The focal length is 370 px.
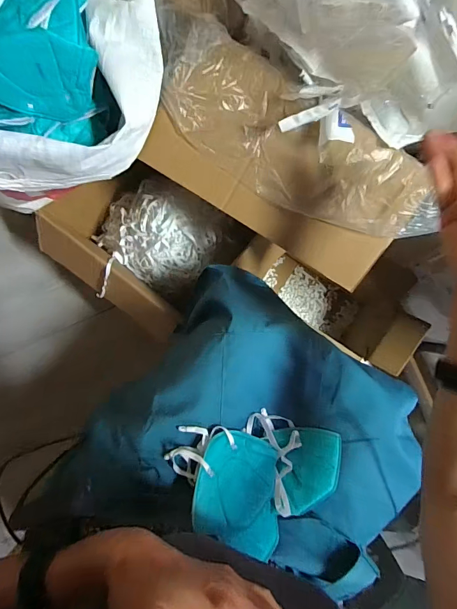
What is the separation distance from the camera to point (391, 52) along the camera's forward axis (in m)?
0.492

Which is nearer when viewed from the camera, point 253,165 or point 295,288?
point 253,165

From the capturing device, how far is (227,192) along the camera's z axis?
0.566 meters

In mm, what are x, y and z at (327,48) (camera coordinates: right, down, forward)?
(128, -332, 483)

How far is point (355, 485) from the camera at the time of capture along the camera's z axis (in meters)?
0.501

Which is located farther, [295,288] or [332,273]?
[295,288]

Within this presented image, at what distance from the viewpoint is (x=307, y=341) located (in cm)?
53.0

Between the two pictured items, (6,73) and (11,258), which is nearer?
(6,73)

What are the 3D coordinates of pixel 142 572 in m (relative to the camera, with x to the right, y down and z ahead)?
(-0.057, 0.177, 0.247)

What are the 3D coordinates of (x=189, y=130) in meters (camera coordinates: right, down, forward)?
(-0.055, -0.249, 0.534)

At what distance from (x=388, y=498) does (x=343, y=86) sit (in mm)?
548

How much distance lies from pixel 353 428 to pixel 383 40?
51.8 centimetres

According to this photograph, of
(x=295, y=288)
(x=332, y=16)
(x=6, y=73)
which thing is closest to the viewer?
(x=6, y=73)

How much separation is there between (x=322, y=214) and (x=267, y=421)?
306 millimetres

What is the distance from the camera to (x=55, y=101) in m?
0.457

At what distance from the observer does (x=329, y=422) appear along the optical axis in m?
0.518

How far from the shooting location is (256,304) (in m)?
0.553

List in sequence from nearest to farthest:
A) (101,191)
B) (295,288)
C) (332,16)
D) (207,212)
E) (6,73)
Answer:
(6,73) < (332,16) < (207,212) < (101,191) < (295,288)

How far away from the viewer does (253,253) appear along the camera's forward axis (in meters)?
0.728

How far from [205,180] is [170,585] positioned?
490mm

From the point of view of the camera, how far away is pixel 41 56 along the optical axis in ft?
1.355

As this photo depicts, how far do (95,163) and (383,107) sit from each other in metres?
0.399

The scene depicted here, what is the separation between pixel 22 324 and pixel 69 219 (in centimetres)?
38.6
